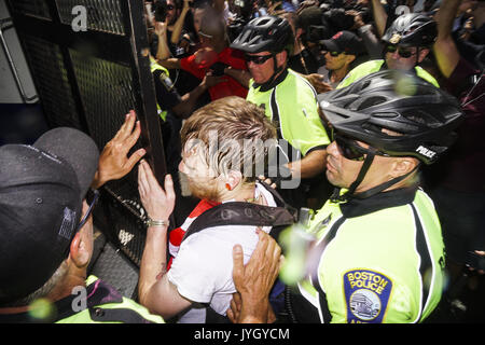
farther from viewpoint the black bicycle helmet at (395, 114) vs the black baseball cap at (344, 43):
black baseball cap
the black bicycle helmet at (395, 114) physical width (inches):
6.8
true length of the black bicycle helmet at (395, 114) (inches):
11.6
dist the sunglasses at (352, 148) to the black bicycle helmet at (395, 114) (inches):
4.2
